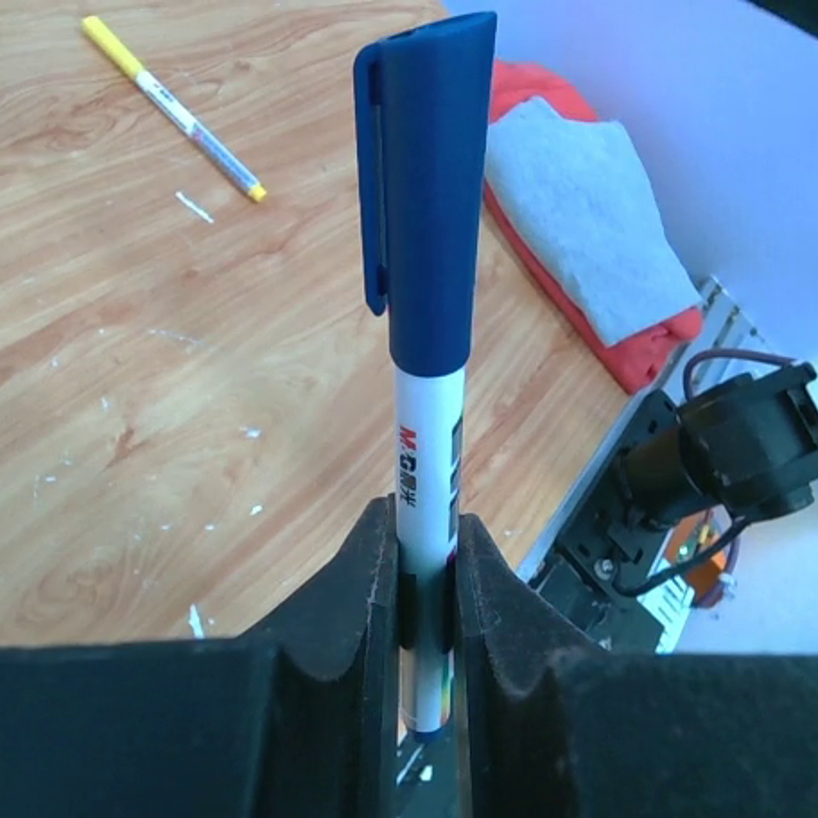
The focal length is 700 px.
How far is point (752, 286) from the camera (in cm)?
70.9
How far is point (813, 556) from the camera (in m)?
0.631
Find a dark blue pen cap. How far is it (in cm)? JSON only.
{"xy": [418, 79], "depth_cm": 6.8}
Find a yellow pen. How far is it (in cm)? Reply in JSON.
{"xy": [95, 31], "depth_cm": 41.0}
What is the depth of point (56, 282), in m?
0.350
